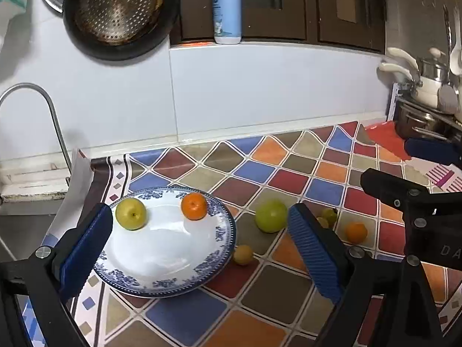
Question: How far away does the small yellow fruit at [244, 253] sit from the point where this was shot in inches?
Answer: 10.0

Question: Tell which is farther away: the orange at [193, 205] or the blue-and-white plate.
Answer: orange

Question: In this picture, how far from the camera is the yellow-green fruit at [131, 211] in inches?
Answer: 12.1

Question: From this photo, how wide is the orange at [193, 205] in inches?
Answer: 1.5

